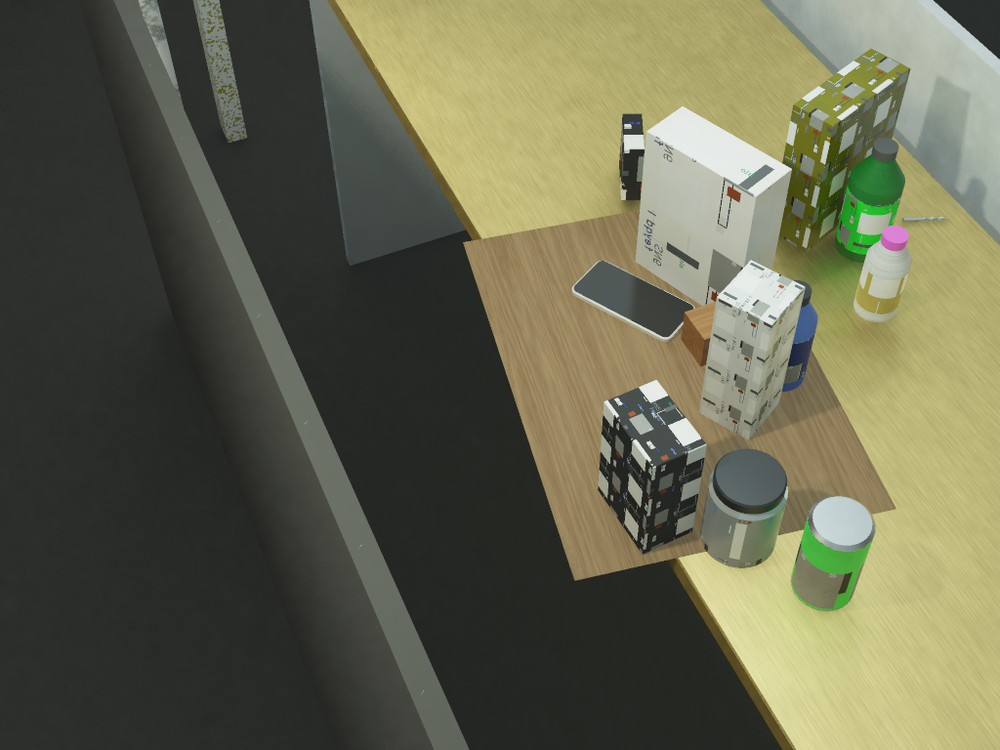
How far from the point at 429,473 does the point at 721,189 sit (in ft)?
3.26

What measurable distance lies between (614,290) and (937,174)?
561 mm

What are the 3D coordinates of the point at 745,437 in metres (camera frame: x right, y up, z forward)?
(0.282, -0.071, 1.534)

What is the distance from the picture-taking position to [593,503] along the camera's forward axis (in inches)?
58.36

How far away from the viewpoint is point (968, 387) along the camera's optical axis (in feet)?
5.19

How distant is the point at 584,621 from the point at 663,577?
0.515 ft

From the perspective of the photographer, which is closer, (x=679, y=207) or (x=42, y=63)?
(x=679, y=207)

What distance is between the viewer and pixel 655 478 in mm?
1334

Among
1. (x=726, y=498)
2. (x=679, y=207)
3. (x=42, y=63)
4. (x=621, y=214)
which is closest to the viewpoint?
(x=726, y=498)

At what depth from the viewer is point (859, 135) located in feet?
5.39

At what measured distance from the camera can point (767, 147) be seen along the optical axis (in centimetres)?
186.8

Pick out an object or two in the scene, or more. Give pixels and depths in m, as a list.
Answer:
- box (706,205): 1.557 m

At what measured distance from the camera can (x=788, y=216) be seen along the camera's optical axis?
5.633 feet

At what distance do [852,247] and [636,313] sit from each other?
298 millimetres

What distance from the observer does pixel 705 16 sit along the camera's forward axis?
2.07m

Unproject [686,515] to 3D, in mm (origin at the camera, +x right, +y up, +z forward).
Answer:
(198, -149, 1421)

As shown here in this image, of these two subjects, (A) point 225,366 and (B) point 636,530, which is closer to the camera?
(B) point 636,530

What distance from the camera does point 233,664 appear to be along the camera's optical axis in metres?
2.12
